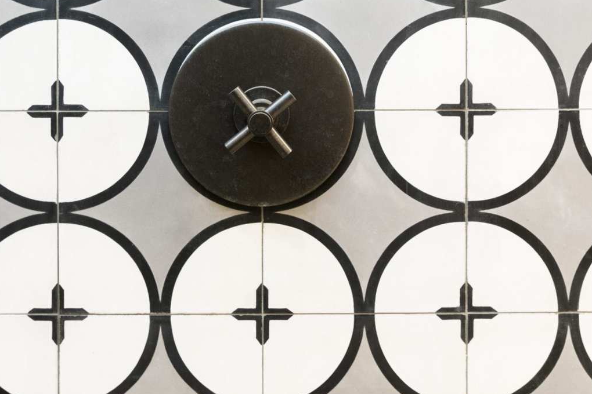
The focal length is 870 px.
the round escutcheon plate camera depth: 0.789 m
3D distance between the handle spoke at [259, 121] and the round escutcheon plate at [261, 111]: 0.010 m
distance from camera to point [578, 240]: 0.837 m
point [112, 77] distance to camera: 0.832 m
